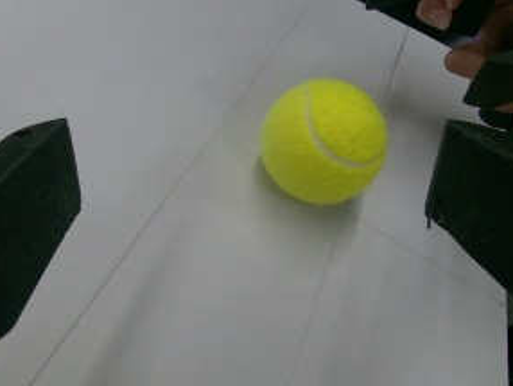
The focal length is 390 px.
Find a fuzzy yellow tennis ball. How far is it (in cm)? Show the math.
Pixel: (323, 131)
Edge pixels: (262, 141), (386, 141)
Size in pixels = 386 - 262 = 124 px
Physical size ≈ 6.1 cm
Distance from the camera = focal length · physical size / size in pixels = 390 · 6.1 / 124 = 19.2 cm
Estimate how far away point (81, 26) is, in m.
0.260
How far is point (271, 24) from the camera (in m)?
0.323
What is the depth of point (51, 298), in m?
0.163
